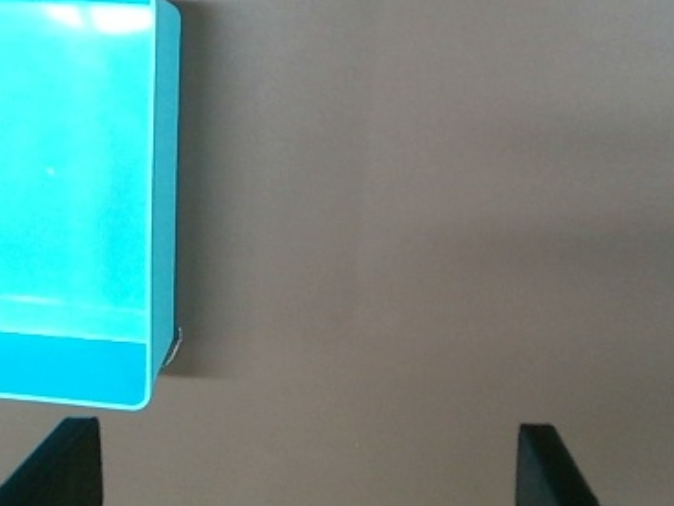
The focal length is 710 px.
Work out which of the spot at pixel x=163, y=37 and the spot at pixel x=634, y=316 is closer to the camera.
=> The spot at pixel x=163, y=37.
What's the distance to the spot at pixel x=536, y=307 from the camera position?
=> 630 millimetres.
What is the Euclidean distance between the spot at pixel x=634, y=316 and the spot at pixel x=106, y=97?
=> 498 millimetres.
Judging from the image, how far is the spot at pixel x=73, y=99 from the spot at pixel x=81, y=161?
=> 53 millimetres.
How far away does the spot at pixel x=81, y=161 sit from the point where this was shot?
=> 610 millimetres.
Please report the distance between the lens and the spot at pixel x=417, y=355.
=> 647 millimetres.
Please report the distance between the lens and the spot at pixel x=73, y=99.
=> 595 millimetres.
